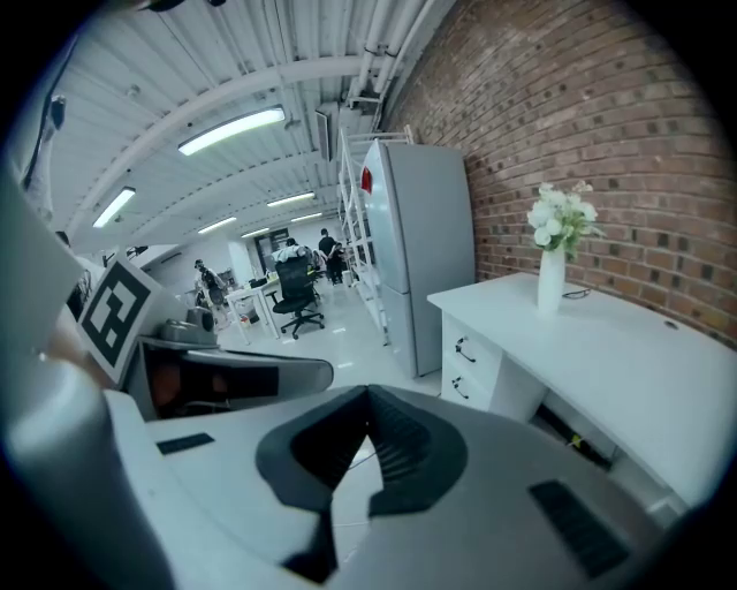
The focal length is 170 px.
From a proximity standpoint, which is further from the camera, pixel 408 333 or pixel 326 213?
pixel 326 213

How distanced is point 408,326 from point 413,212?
2.108ft

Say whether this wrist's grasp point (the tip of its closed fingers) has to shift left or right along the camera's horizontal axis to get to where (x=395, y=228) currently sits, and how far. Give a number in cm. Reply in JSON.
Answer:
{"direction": "right", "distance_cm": 13.8}

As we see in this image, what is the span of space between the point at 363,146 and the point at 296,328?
220.5cm

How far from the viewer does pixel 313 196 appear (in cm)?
376.0

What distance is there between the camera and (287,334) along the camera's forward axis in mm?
2301

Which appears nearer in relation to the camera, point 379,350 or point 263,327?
point 379,350

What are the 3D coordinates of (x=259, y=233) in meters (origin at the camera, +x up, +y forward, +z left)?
(1.553, 3.725, 2.691)

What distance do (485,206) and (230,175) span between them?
4075mm

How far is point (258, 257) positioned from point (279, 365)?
15.543 feet

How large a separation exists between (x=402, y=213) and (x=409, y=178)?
0.199m

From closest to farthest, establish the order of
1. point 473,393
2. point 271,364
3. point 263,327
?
1. point 271,364
2. point 473,393
3. point 263,327

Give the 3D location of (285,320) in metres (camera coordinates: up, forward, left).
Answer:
(-0.388, 2.634, 1.362)

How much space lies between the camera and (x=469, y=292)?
0.635 metres

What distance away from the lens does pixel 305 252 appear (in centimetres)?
235.4

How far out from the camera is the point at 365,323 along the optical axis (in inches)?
87.34

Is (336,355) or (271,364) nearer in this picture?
(271,364)

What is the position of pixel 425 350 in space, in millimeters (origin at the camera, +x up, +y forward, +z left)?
(-360, 1106, -371)

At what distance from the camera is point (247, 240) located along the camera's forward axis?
12.074 ft

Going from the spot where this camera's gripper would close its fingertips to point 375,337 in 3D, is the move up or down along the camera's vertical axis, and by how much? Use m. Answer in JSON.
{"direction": "down", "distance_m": 0.381}

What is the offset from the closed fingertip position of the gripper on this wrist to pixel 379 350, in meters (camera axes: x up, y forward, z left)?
(-0.460, 1.507, -0.098)

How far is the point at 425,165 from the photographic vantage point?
0.788 m

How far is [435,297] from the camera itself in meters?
0.648

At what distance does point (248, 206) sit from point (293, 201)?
117.0 centimetres

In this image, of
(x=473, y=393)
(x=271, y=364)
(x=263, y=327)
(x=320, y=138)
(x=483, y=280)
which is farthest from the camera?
(x=263, y=327)

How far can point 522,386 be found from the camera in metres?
0.351

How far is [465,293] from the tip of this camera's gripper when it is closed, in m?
0.657
